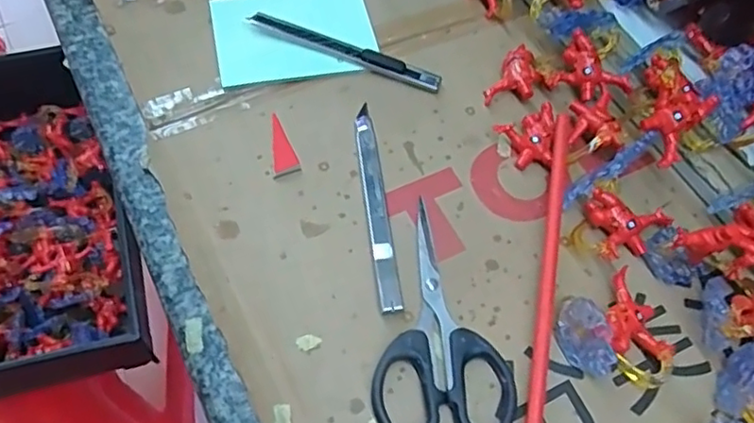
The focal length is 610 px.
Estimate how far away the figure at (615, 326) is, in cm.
29.5
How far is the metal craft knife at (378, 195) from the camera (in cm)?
33.1
